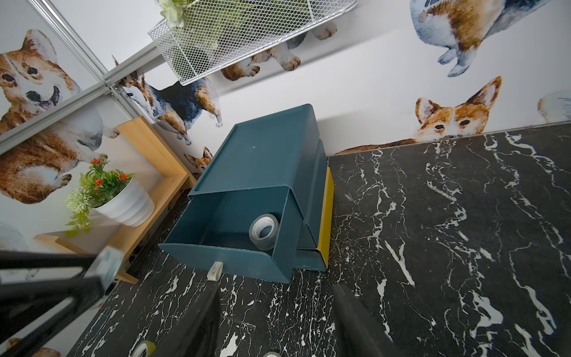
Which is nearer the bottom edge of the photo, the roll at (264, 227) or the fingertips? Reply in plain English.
The fingertips are nearer the bottom of the photo than the roll at (264, 227).
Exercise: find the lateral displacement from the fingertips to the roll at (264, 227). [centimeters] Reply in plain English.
Just about 2.2 centimetres to the left.
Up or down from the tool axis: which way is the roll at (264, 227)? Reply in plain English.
It's down in the gripper's frame.
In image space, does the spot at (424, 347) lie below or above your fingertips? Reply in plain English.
In the frame, the spot at (424, 347) is below the fingertips.
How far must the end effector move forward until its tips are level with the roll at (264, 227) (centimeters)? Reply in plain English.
Looks like 19.4 centimetres.
